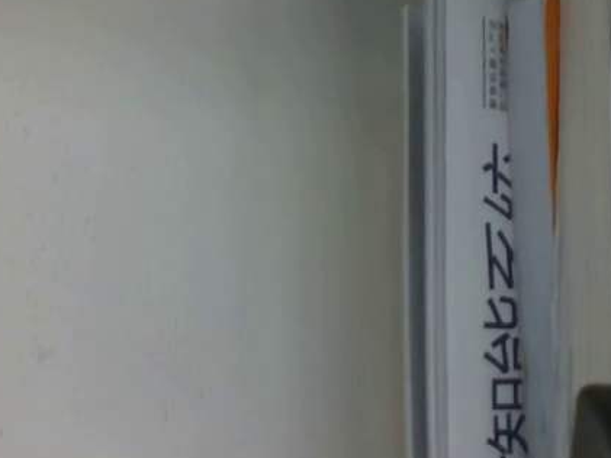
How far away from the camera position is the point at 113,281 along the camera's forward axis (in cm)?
23.6

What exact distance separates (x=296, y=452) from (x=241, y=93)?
4.29 inches

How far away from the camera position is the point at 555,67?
0.728 ft

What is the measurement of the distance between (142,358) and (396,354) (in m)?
0.09

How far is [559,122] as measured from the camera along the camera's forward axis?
218 millimetres

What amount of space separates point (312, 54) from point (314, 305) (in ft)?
0.27

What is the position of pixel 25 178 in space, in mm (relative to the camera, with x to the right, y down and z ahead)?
(-73, -13, 229)

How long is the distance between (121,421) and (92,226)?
5.2 cm

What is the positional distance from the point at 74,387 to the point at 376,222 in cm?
11.0

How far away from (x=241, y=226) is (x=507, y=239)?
0.08 m

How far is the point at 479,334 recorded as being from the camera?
21.5 cm

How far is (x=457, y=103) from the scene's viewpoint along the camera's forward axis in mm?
224

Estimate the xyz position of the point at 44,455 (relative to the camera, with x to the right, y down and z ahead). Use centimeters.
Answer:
(-6.5, 5.7, 21.9)

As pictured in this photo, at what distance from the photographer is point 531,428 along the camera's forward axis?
0.698 feet

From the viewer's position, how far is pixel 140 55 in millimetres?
253

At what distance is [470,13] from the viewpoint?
231mm

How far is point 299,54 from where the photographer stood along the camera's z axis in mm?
281

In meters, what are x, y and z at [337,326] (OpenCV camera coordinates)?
(0.010, 0.030, 0.270)
